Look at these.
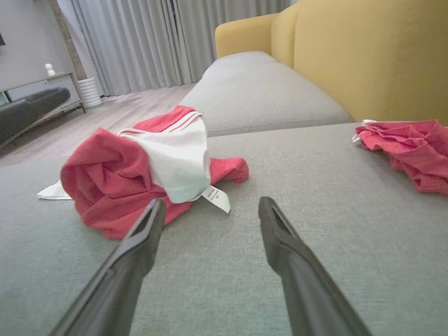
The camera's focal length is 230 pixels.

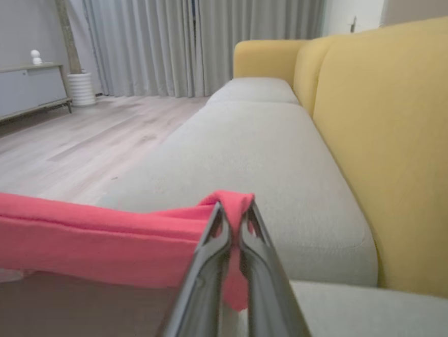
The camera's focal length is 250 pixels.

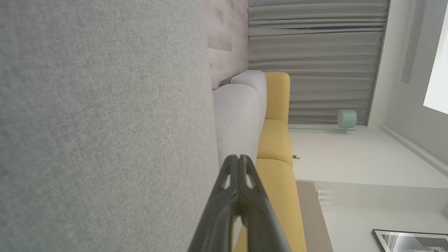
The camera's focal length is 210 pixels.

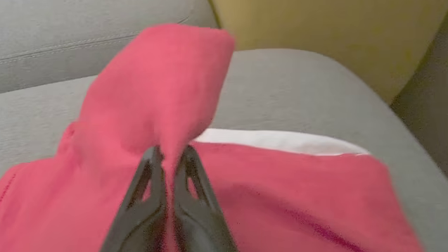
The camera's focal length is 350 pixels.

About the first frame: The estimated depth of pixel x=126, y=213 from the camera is 22.1 cm.
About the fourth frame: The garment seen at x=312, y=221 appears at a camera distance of 20.1 cm.
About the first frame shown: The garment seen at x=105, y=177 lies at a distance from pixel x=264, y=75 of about 96.8 cm.
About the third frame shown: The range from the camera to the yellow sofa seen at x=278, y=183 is 139.3 cm.
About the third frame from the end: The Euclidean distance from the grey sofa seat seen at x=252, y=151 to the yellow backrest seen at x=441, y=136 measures 40.5 cm.
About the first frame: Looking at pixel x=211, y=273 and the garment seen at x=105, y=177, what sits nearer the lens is pixel x=211, y=273.
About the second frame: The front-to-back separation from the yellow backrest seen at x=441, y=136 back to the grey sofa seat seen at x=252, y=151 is 34.3 cm.
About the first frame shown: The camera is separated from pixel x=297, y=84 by 84.7 cm.
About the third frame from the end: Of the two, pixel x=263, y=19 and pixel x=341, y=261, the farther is pixel x=263, y=19.
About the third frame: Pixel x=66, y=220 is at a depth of 11.7 cm.
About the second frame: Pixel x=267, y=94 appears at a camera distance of 150.0 cm.
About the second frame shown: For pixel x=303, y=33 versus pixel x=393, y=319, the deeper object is pixel x=303, y=33.
